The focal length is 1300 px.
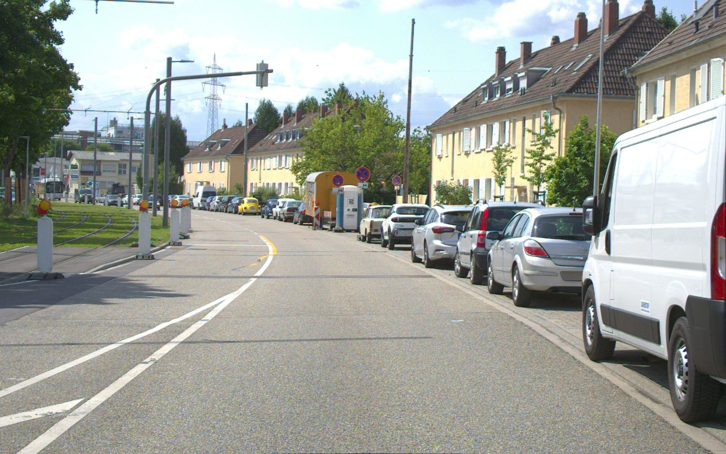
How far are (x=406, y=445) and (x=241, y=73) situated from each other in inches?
1352

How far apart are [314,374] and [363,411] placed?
5.92 feet

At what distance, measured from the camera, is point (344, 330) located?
48.2 ft

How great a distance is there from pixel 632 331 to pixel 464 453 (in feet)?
12.4

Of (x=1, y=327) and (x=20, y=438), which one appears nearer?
(x=20, y=438)

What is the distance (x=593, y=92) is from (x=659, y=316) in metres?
47.4

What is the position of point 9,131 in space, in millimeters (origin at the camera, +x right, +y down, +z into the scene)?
(-19144, -4901, 70567)

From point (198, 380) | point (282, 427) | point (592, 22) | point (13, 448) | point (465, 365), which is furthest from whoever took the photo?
point (592, 22)

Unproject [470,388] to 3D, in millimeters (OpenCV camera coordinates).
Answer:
(875, 1311, 10316)

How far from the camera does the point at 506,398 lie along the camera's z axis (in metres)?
9.83

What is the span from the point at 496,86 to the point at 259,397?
67.0m

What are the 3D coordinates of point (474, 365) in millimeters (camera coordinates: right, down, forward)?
(1025, 1284, 11691)

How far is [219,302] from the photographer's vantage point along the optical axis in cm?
1865

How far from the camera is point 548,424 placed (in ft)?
28.4

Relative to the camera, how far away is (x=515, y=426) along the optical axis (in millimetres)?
8605

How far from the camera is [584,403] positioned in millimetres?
9590

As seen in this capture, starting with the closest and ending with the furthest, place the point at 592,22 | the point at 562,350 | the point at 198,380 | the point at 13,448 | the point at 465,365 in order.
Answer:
the point at 13,448, the point at 198,380, the point at 465,365, the point at 562,350, the point at 592,22

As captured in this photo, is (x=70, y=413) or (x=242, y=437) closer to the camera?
(x=242, y=437)

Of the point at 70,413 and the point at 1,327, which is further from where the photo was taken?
the point at 1,327

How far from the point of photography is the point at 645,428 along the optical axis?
338 inches

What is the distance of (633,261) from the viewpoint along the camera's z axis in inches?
426

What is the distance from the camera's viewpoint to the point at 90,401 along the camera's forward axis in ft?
30.9

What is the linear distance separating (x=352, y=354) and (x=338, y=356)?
0.82ft
